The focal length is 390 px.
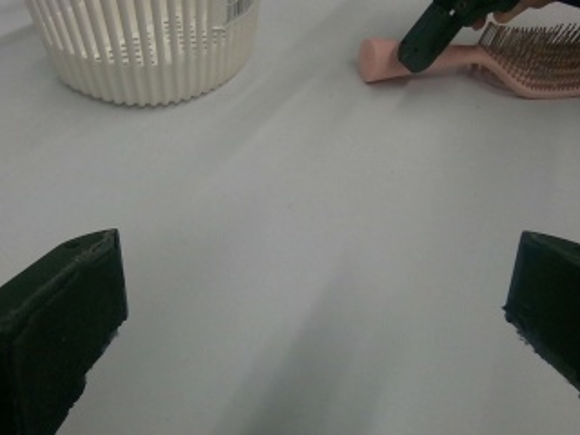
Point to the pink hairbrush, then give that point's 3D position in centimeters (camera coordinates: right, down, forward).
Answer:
[522,57], at (19.4, -13.4, 33.0)

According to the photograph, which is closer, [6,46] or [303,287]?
[303,287]

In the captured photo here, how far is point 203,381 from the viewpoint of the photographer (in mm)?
153

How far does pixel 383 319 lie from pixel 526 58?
28.0 cm

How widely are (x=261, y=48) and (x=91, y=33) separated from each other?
0.143 m

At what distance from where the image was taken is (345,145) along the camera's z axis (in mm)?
255

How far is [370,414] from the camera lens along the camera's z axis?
0.508ft

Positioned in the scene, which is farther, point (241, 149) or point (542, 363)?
point (241, 149)

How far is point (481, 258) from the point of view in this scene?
0.698 ft

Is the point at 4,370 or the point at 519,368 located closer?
the point at 4,370

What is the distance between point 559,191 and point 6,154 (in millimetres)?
333

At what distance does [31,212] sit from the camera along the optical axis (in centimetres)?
18.9

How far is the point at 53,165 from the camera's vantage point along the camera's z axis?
0.209 meters

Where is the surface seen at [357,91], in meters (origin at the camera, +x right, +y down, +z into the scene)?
(0.051, -0.094, 0.295)

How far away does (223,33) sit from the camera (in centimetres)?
23.6

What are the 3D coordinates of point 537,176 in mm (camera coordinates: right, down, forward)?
(165, -27, 264)

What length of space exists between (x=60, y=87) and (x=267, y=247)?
0.176 meters

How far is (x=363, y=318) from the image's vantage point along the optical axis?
181 millimetres
